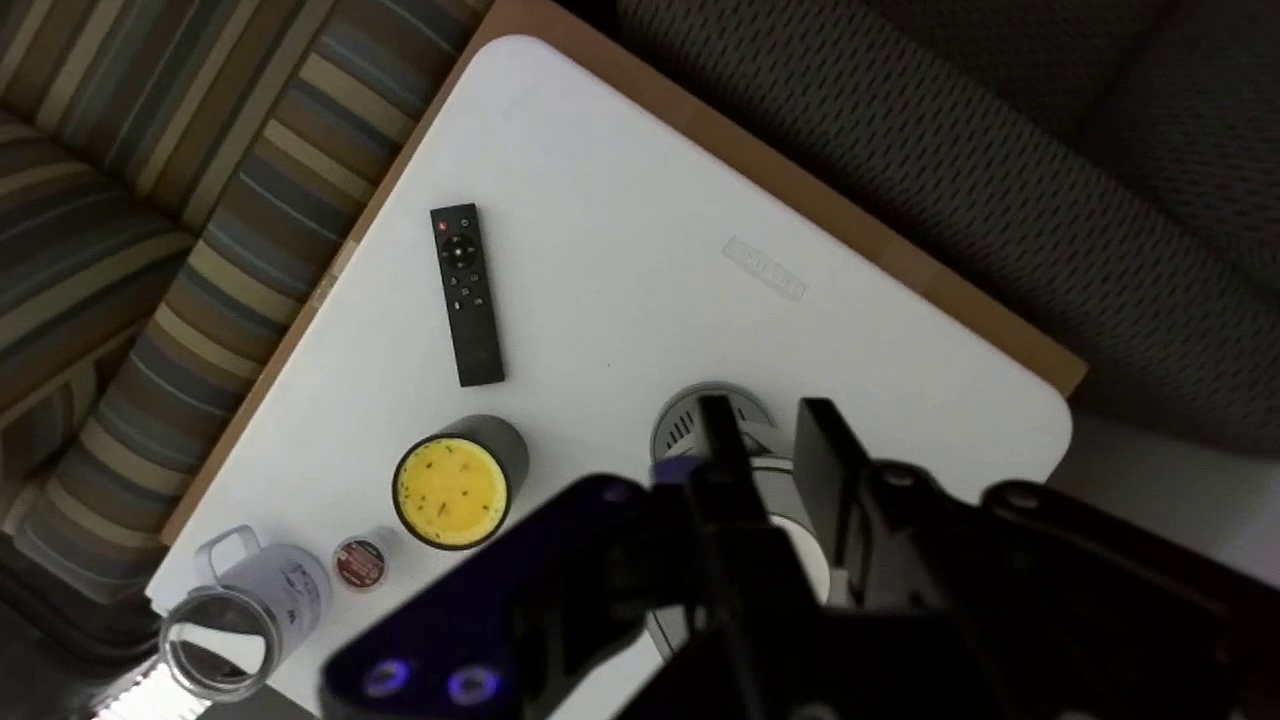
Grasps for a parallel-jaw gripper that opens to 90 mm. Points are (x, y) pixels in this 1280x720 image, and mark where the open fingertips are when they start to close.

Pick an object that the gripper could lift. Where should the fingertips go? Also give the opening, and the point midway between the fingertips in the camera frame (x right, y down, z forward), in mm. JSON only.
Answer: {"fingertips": [[345, 524], [399, 581]], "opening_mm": 67, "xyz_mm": [-228, 163, 630]}

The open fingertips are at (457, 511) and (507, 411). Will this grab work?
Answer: No

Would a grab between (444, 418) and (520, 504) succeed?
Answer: Yes

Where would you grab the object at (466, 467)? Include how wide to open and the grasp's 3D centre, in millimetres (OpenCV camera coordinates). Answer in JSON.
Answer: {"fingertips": [[454, 417], [503, 520]], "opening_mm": 90, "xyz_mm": [-125, 83, 575]}

